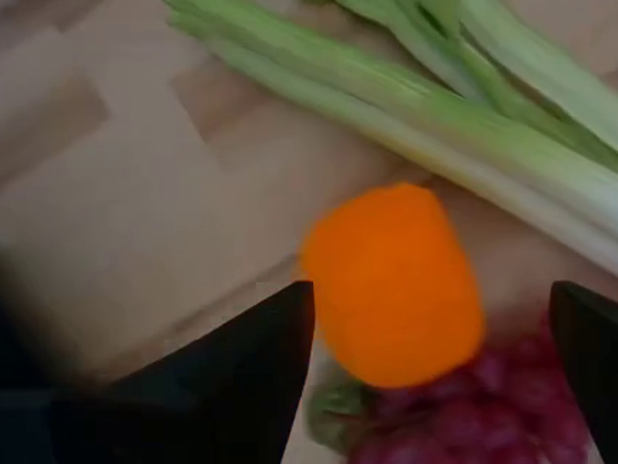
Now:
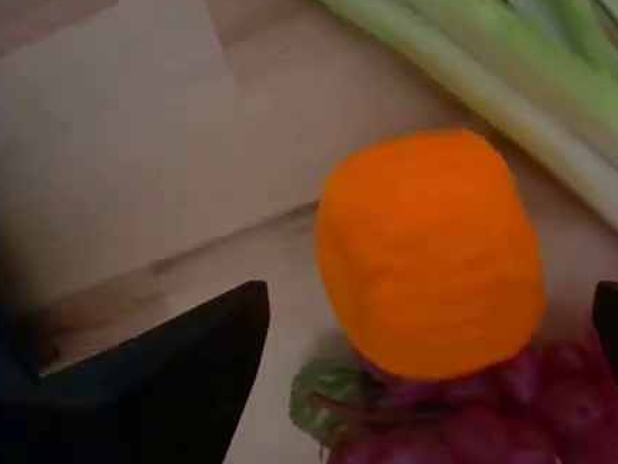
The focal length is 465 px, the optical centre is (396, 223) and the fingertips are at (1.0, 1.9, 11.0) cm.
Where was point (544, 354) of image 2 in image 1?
[508, 348]
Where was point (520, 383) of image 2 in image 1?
[487, 376]
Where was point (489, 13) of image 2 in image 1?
[411, 91]
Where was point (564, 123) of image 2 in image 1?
[489, 164]
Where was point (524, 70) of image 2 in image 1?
[447, 129]
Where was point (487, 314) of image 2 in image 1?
[439, 330]
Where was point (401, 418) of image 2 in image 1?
[399, 421]
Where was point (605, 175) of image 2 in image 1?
[532, 200]
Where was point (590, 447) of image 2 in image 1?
[548, 421]
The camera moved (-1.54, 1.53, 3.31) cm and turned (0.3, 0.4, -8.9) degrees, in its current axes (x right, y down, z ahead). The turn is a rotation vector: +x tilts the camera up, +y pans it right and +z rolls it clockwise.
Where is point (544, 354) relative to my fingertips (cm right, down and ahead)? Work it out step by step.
In image 1: (508, 348)
Lens distortion: small
Without the rotation = (508, 348) rotated by (-0.3, -0.4, 8.9) degrees = (484, 366)
Parallax in x = 484 - 544 = -60 px
Pixels from centre = 484 - 396 = 88 px
Depth = (focal length * move right - pixels from centre * move ahead) / parallax = (465 * (-1.54) - 88 * 3.31) / (-60) = (-716.1 - 291.28) / (-60) = -1007.38 / (-60) = 16.8 cm
Right of the camera = (x - centre x) * depth / focal length = (544 - 396) * 16.8 / 465 = 5.3 cm
Down from the camera = (y - centre y) * depth / focal length = (354 - 223) * 16.8 / 465 = 4.7 cm
Offset = (right, down, depth) - fingertips = (5.3, 4.7, 16.8) - (1.0, 1.9, 11.0) = (4.3, 2.8, 5.8) cm
Is that point where the fingertips would close? no
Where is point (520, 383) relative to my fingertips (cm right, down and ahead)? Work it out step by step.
In image 1: (487, 376)
Lens distortion: small
Without the rotation = (487, 376) rotated by (-0.3, -0.4, 8.9) degrees = (459, 391)
Parallax in x = 459 - 520 = -61 px
Pixels from centre = 459 - 396 = 63 px
Depth = (focal length * move right - pixels from centre * move ahead) / parallax = (465 * (-1.54) - 63 * 3.31) / (-61) = (-716.1 - 208.53) / (-61) = -924.63 / (-61) = 15.2 cm
Right of the camera = (x - centre x) * depth / focal length = (520 - 396) * 15.2 / 465 = 4.1 cm
Down from the camera = (y - centre y) * depth / focal length = (383 - 223) * 15.2 / 465 = 5.2 cm
Offset = (right, down, depth) - fingertips = (4.1, 5.2, 15.2) - (1.0, 1.9, 11.0) = (3.1, 3.3, 4.2) cm
Is that point where the fingertips would close? no
